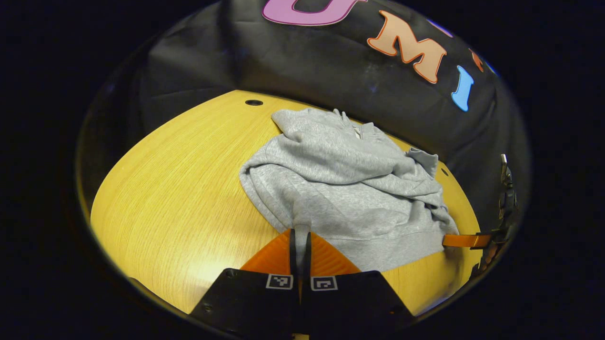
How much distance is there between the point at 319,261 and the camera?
0.088 meters

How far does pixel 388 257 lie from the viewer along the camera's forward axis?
128 millimetres

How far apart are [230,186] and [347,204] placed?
14.8 cm

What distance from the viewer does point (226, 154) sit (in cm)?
20.3

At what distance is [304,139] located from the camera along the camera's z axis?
19.9 centimetres

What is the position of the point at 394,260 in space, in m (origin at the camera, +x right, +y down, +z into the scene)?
(0.110, 0.122, 0.126)

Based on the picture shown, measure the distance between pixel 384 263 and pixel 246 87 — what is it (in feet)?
2.041

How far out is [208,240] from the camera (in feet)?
0.362

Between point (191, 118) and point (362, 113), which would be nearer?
point (191, 118)

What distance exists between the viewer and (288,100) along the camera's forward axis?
1.517ft

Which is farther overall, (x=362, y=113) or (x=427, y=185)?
(x=362, y=113)

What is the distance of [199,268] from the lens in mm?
85

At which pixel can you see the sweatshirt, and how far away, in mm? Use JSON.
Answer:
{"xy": [341, 188], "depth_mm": 204}

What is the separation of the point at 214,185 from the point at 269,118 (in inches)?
8.97

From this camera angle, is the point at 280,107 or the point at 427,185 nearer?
the point at 427,185

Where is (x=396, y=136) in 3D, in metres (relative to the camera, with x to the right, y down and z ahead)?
(0.379, -0.156, 0.518)

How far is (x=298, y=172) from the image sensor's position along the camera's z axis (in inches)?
7.55

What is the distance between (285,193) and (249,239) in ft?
0.216
